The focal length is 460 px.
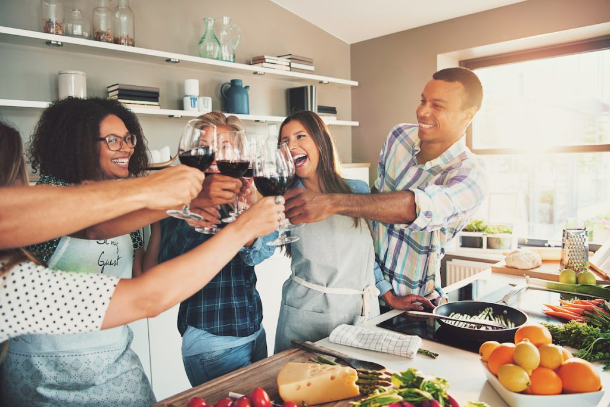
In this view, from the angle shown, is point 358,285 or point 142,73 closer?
point 358,285

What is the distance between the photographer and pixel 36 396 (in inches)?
51.4

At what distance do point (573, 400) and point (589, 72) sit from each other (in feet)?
11.2

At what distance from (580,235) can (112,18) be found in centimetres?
299

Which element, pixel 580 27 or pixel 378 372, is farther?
pixel 580 27

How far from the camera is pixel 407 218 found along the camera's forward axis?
145 cm

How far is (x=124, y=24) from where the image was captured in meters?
2.94

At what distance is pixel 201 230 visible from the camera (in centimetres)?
116

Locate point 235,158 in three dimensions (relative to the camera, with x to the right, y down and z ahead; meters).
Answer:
(-0.17, -0.11, 1.10)

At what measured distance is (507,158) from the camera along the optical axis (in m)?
4.09

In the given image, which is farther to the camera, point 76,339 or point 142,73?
point 142,73

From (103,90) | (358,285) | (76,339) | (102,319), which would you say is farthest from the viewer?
(103,90)

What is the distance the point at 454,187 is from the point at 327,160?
1.60 feet

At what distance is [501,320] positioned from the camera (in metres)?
1.44

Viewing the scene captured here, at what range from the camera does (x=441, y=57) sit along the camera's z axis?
159 inches

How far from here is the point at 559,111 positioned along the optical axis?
3.76 m

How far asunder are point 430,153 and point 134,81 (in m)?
2.28

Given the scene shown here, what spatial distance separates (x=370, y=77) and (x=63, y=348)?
3.87 metres

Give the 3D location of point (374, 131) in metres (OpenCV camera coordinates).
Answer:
(0.69, -0.71, 4.57)

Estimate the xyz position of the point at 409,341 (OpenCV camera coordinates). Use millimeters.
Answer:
(299, 394, 1319)

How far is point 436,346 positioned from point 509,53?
3352 mm

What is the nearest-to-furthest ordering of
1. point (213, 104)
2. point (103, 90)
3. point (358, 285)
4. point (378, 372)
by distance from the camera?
point (378, 372) < point (358, 285) < point (103, 90) < point (213, 104)

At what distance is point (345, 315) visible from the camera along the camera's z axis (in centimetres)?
159
